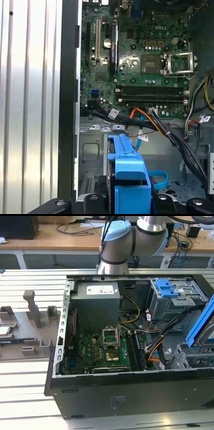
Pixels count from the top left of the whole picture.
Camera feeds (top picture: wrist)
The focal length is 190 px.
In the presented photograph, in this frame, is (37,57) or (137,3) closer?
(137,3)

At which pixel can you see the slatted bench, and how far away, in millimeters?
[15,113], 433 millimeters

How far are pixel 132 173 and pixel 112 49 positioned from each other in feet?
0.924

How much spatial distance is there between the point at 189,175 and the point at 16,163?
381 mm

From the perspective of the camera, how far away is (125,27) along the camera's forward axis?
43.3 centimetres

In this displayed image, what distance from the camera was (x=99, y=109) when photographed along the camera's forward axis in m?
0.363

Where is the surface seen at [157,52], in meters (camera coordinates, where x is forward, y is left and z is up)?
(0.431, -0.111, 0.122)

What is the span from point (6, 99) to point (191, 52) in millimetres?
415

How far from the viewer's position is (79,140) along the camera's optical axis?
431 mm

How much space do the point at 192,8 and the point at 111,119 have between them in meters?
0.296

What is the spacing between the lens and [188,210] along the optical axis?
0.109 meters

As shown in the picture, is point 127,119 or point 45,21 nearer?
point 127,119

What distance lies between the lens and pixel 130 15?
43.0 centimetres

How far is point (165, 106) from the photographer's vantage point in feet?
1.364

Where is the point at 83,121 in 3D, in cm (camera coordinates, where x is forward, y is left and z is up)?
(42.5, 5.0, -3.1)

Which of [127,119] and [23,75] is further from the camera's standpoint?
[23,75]

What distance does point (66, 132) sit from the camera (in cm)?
26.1

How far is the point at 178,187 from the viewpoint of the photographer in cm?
40.8
